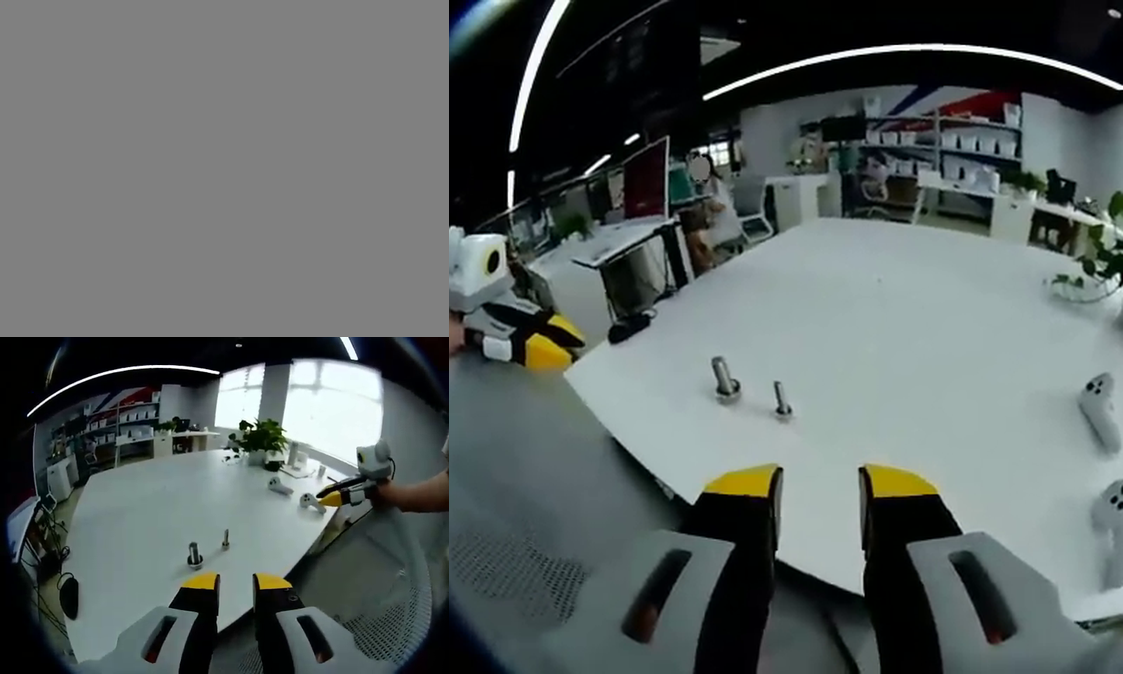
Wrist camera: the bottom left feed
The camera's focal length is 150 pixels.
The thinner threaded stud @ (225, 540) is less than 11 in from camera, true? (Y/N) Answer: N
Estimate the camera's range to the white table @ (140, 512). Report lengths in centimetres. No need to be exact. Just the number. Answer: 45
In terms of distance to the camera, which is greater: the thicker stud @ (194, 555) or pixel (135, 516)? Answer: pixel (135, 516)
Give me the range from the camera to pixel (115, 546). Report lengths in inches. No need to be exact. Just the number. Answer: 12
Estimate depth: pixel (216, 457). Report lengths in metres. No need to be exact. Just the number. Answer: 1.15
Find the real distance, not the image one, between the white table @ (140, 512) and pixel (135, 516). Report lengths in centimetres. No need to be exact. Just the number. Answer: 3
